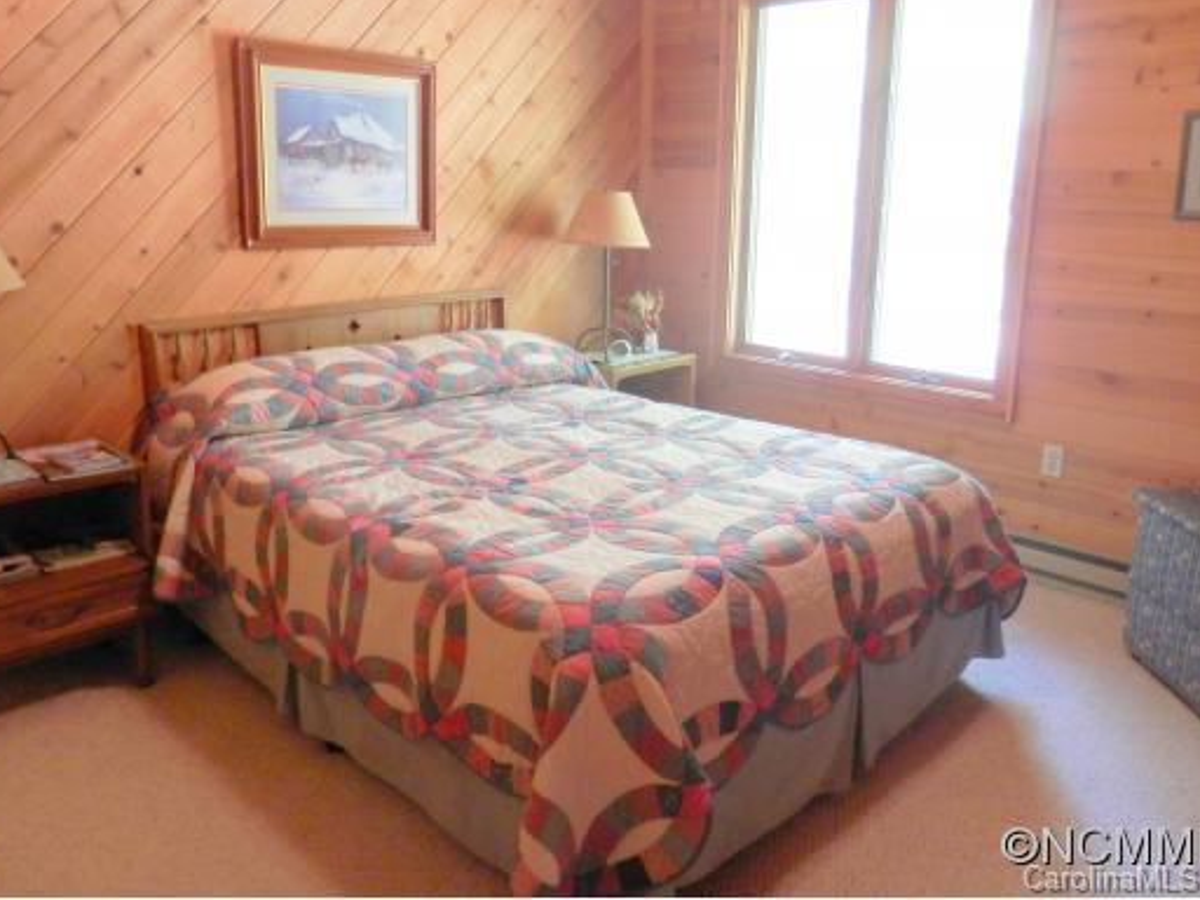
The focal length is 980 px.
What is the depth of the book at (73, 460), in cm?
268.0
